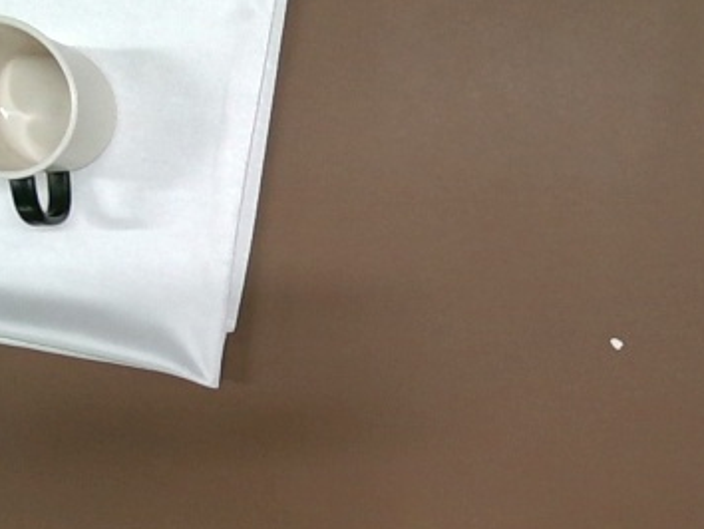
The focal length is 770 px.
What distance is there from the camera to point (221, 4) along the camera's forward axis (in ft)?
1.847

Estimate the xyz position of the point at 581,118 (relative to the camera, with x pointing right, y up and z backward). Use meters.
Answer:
(0.167, 0.106, -0.561)

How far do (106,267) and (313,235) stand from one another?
154 mm

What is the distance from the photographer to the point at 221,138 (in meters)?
0.573

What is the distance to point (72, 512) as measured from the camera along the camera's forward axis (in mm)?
612

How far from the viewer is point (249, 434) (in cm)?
59.8

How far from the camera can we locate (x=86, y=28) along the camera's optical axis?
57.1 centimetres

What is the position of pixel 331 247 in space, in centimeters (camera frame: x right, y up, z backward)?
(-1.5, 1.2, -58.1)

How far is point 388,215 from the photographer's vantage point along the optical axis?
1.890 feet

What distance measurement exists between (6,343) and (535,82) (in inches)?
17.26

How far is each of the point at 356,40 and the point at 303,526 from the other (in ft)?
1.217

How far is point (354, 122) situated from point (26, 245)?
25.7cm

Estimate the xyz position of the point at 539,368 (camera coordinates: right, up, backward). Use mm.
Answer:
(145, -81, -582)

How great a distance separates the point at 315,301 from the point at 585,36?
273mm

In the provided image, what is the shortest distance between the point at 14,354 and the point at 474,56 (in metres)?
0.408

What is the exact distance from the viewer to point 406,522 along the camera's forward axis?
1.967 ft

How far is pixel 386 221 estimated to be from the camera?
576 millimetres

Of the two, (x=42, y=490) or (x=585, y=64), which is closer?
(x=585, y=64)

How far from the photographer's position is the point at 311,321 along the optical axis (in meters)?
0.587

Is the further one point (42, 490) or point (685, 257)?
point (42, 490)
